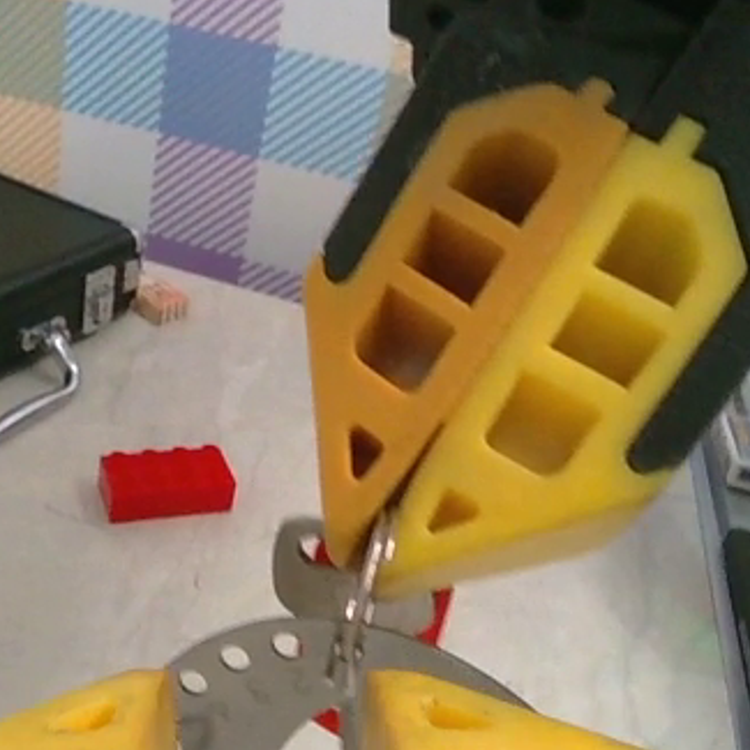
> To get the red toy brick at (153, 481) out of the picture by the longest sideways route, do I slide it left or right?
right
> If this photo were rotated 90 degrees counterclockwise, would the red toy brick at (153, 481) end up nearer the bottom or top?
bottom
